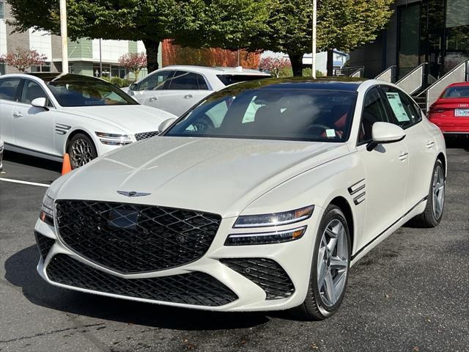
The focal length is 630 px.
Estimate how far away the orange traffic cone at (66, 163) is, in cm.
698.0
